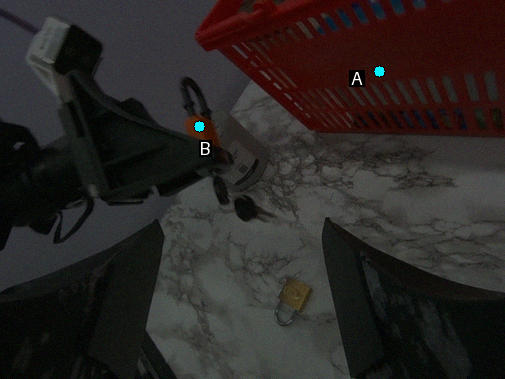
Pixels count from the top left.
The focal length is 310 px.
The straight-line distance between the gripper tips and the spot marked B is 4.5in.
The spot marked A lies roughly 10.1in from the fingertips.
